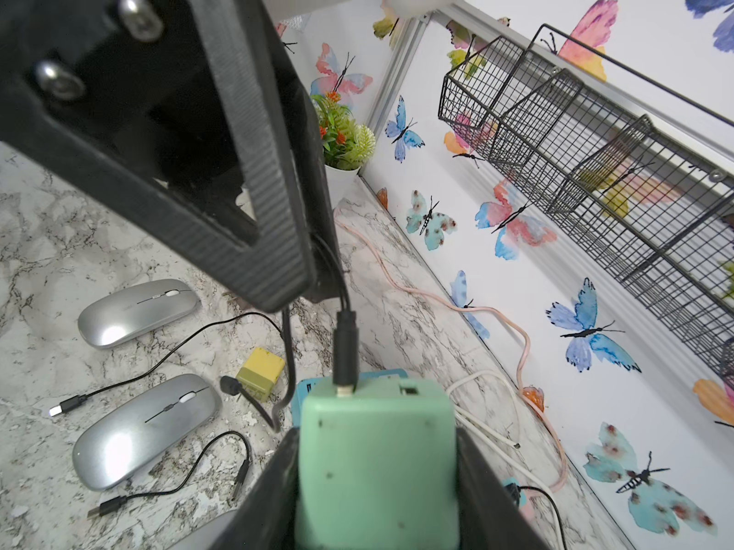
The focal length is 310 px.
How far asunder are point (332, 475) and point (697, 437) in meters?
0.578

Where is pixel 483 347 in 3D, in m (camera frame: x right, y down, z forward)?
(0.224, 0.129, 0.590)

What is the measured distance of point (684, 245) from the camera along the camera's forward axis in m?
0.376

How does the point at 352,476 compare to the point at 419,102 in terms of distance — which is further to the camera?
the point at 419,102

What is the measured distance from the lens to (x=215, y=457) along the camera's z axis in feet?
1.010

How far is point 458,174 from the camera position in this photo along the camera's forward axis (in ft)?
2.095

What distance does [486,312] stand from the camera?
618mm

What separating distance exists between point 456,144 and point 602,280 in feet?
1.167

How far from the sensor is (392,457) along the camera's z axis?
74 millimetres

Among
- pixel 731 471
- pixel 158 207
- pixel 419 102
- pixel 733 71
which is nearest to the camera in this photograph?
pixel 158 207

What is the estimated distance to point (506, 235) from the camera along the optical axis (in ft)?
1.887

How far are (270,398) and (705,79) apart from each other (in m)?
0.626

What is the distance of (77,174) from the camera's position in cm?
6.2

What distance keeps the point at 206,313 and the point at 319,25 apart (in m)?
0.552

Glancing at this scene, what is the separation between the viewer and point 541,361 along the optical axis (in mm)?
546

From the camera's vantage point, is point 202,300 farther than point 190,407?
Yes

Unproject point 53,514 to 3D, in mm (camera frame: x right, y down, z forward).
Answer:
(-245, 174, 243)

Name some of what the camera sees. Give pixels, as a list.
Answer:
- black cable [344,342]
